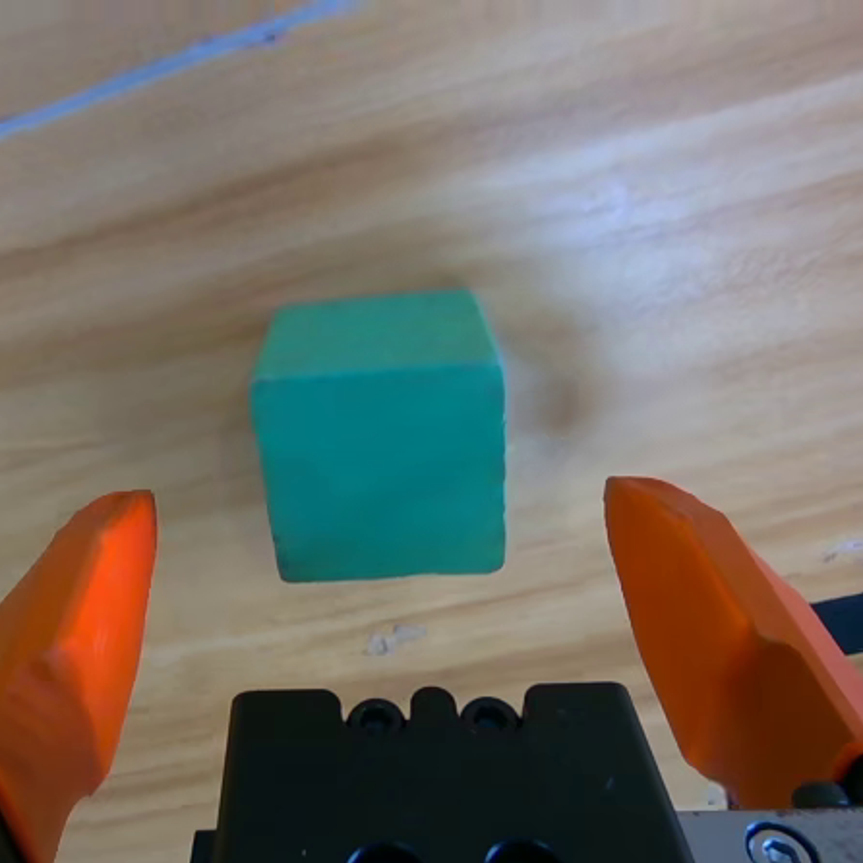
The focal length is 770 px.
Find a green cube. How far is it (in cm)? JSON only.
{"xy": [378, 391], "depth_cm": 12.0}
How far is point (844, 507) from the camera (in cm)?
17.1
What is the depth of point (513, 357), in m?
0.16
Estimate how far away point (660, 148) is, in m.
0.14
